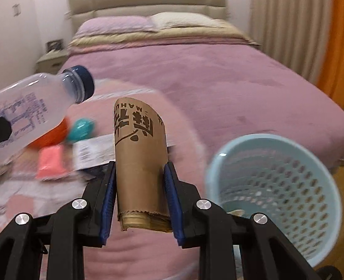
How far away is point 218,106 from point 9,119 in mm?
713

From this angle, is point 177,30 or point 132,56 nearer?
point 132,56

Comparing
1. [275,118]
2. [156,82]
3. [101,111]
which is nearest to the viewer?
[101,111]

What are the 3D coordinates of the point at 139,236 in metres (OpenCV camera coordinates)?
(-0.033, 0.109, 0.195)

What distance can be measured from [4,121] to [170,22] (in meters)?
1.726

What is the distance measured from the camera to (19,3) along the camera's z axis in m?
1.091

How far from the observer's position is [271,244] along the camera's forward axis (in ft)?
0.209

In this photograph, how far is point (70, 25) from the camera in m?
1.743

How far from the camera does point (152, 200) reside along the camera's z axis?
0.096 m

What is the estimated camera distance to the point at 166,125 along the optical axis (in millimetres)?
335

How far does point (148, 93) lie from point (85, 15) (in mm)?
1869

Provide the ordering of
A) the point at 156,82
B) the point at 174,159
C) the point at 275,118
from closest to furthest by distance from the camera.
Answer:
the point at 174,159 → the point at 275,118 → the point at 156,82

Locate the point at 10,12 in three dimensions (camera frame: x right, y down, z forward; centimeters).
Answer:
(-145.3, -116.9, 98.0)

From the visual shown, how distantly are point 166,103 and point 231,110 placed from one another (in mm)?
418

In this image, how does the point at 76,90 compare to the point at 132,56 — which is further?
the point at 132,56

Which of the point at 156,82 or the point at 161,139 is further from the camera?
the point at 156,82

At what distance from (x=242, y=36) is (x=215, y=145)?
5.055 feet

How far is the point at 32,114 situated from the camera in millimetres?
121

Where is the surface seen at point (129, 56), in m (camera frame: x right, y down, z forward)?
(-0.292, -0.582, 1.229)

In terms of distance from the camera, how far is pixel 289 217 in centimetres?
35.0

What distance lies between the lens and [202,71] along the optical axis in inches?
40.44

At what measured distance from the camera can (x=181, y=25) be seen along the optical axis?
1.501 m

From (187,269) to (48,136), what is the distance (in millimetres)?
273
